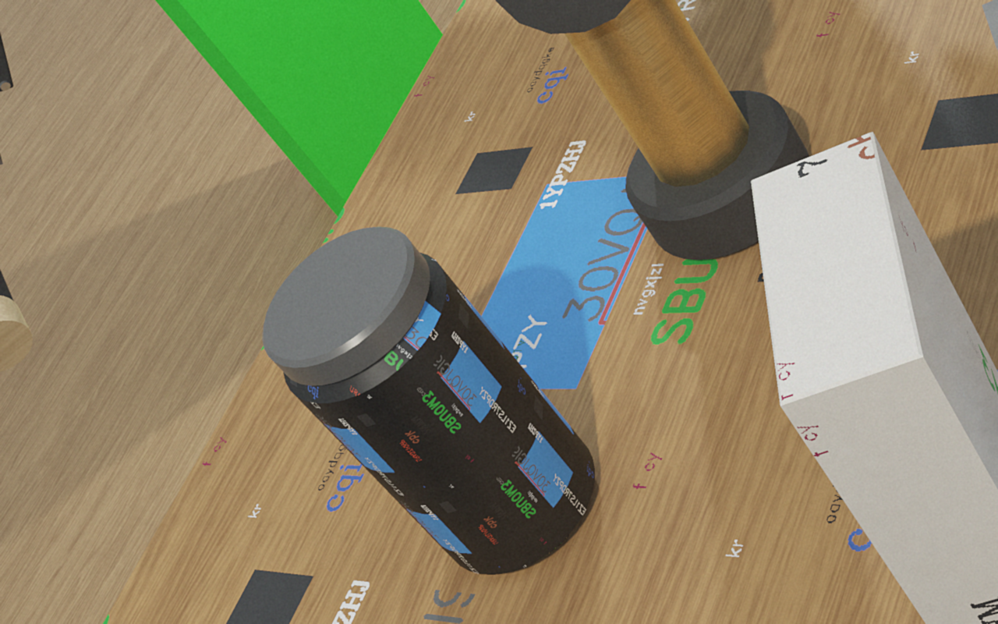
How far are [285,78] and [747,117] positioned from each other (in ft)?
4.284

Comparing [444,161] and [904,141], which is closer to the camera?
[904,141]

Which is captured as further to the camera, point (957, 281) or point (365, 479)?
point (365, 479)

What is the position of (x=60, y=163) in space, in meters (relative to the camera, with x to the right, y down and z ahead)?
(-0.791, -0.268, 2.877)

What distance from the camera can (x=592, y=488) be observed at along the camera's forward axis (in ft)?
2.192

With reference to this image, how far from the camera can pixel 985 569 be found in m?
0.452

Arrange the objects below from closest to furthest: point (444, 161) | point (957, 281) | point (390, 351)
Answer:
1. point (390, 351)
2. point (957, 281)
3. point (444, 161)

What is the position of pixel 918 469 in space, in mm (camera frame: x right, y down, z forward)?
(111, 42, 423)

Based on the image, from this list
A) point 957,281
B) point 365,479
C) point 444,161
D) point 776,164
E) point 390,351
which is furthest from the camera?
point 444,161

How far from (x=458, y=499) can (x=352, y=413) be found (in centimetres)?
6.2

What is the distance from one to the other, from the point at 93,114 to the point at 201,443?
3.563ft

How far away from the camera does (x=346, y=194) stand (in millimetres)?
2043

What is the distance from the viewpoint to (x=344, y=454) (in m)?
0.781

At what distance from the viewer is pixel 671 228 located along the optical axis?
722 mm

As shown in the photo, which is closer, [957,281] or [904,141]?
[957,281]

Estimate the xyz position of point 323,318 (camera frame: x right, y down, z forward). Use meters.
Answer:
(-0.065, 0.002, 0.597)

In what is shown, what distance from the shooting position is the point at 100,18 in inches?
127.67

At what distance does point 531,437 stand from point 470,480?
31mm

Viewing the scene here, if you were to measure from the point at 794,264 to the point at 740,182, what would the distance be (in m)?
0.271

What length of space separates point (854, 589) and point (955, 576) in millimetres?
124

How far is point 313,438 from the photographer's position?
2.633ft

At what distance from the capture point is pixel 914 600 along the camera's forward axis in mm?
464

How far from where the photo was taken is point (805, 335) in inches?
16.44
